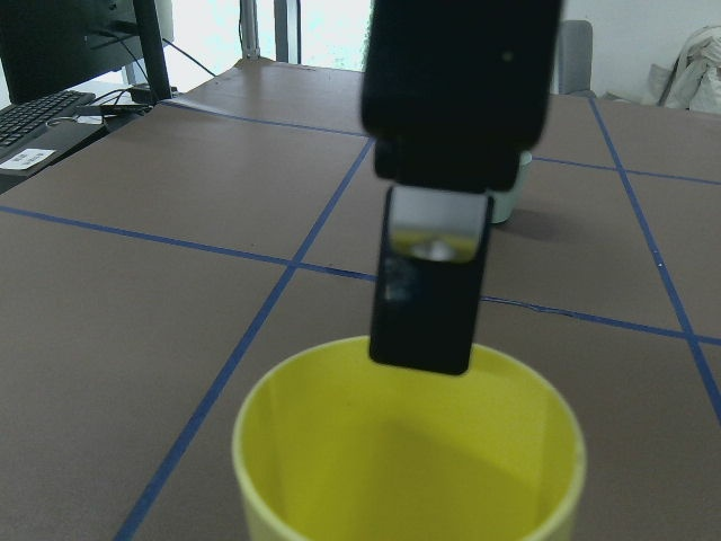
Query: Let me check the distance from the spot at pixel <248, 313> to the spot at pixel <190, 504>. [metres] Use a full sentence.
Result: A string stretched from the spot at pixel <248, 313> to the spot at pixel <190, 504> would measure 0.19 meters.
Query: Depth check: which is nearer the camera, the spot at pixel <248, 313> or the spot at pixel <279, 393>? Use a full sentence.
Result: Of the spot at pixel <248, 313> and the spot at pixel <279, 393>, the one in front from the camera's view is the spot at pixel <279, 393>.
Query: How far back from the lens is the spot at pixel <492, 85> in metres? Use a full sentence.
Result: The camera is separated from the spot at pixel <492, 85> by 0.11 meters.
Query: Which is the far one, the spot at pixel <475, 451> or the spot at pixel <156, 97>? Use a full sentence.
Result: Ranking the spot at pixel <475, 451> and the spot at pixel <156, 97> by depth, the farther comes out as the spot at pixel <156, 97>.
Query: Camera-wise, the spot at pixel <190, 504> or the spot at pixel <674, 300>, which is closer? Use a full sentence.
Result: Looking at the spot at pixel <190, 504> and the spot at pixel <674, 300>, the camera sits closer to the spot at pixel <190, 504>.
